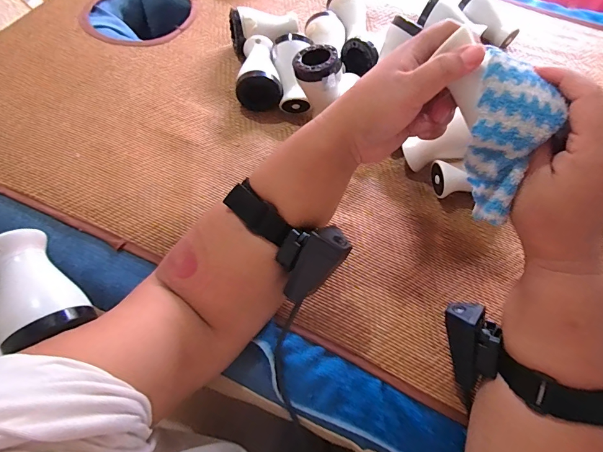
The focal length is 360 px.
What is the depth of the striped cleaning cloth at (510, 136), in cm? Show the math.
Opposite edges: (521, 60), (494, 225)
Real size ≈ 12.4 cm
Size in pixels = √((521 − 494)² + (225 − 60)²) = 167 px
Depth = focal length × real size / size in pixels = 360 × 12.4 / 167 = 26.7 cm
